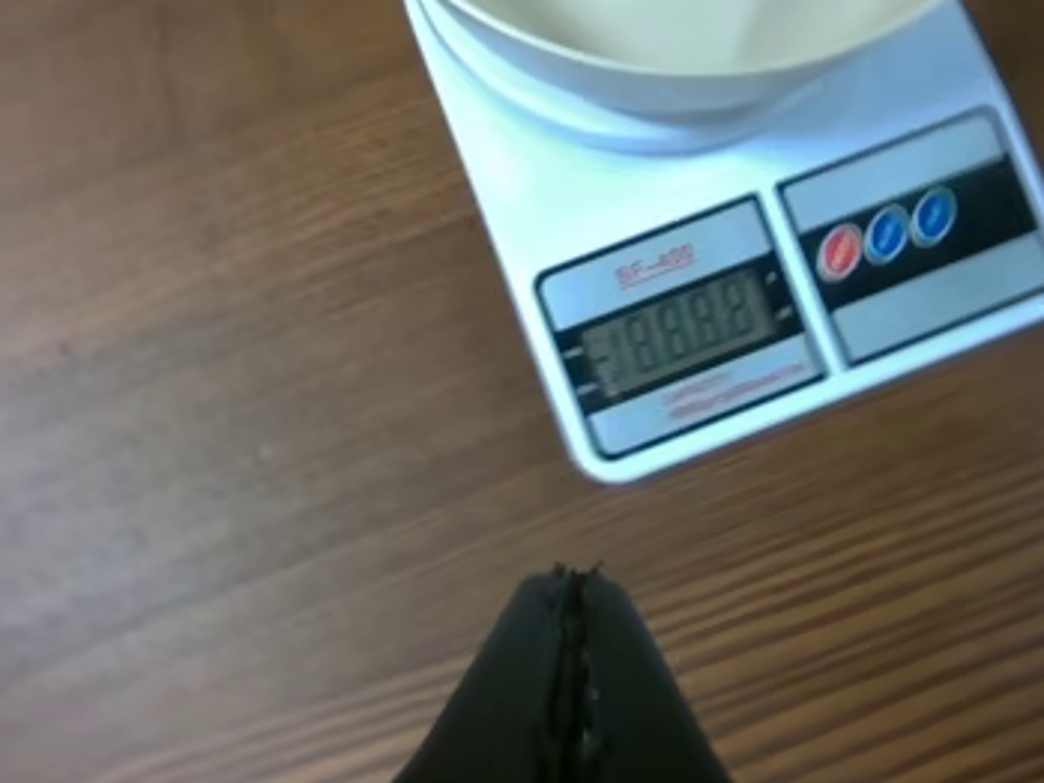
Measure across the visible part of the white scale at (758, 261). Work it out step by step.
True size ≈ 15.1 cm
Opposite edges: (493, 238), (988, 60)
Apparent size = √((988 - 493)² + (238 - 60)²) = 526 px
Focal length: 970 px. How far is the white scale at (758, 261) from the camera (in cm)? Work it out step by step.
Distance from the camera = focal length × true size / apparent size = 970 × 15.1 / 526 = 27.8 cm
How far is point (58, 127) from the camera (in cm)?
30.6
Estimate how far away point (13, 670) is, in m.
0.275
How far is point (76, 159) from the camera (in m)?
0.303
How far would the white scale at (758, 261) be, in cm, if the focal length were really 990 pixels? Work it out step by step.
Distance from the camera = focal length × true size / apparent size = 990 × 15.1 / 526 = 28.4 cm
